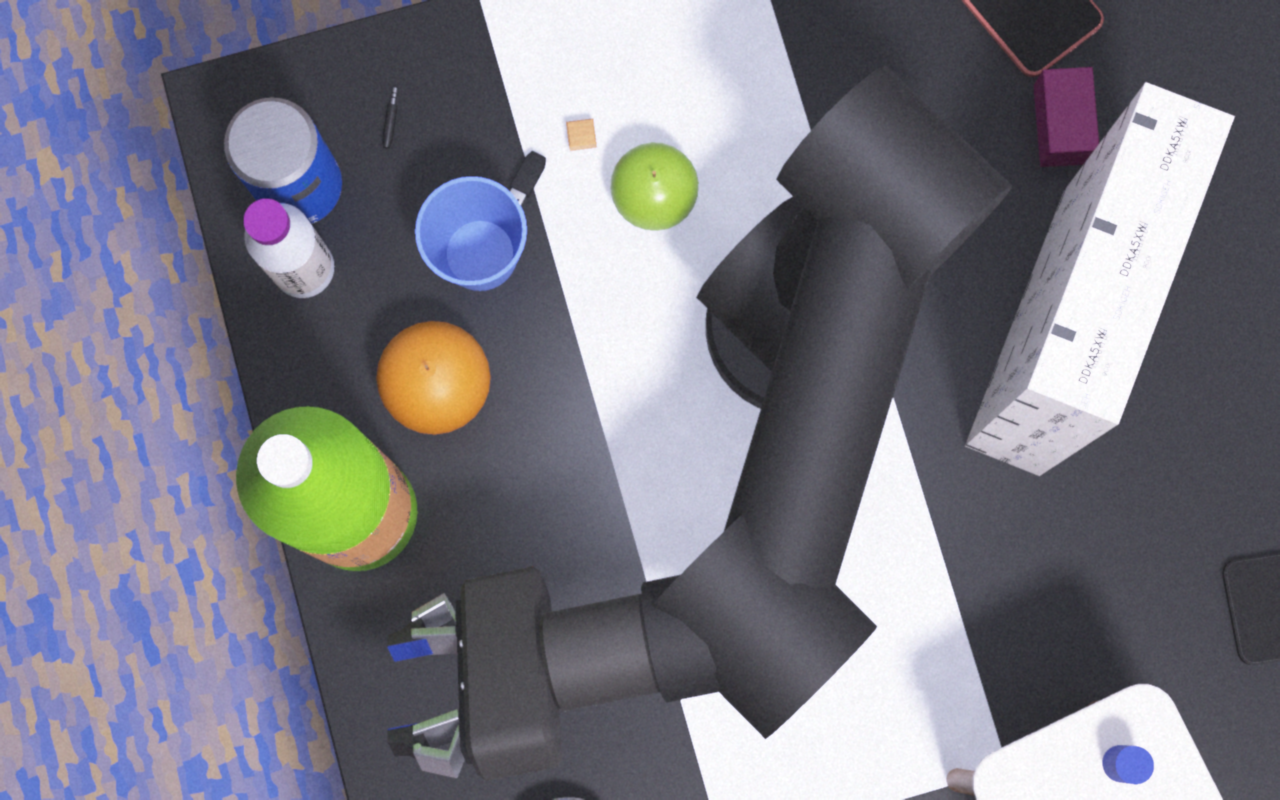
Tell me how far into the scene the bottle at column 325, row 489 sits, measured from the camera. Measure in meters. Tell me briefly.
Around 1.28 metres.
dist the plug at column 528, row 176 to the bottle at column 325, row 489 in meters? Tell me briefly.
My estimate is 0.39 metres.
From where the camera stands, is the cylinder at column 1128, row 764 or the plug at column 528, row 176 closer? Tell me briefly.
Should be the cylinder.
How far does the camera sit from the spot at column 949, row 176 in meters? Tell me briefly.
I'd say 1.29 metres.
Of the spot at column 1037, row 55 and the spot at column 685, row 666, which lies nearer to the camera? Tell me briefly.
The spot at column 685, row 666 is nearer.
Which is farther away in this picture, the spot at column 708, row 131 or the spot at column 192, row 242? Tell me briefly.
The farther one is the spot at column 192, row 242.
Distance of the spot at column 371, row 545 from the lens in meters? Tell me briefly.
Depth: 1.43 metres.
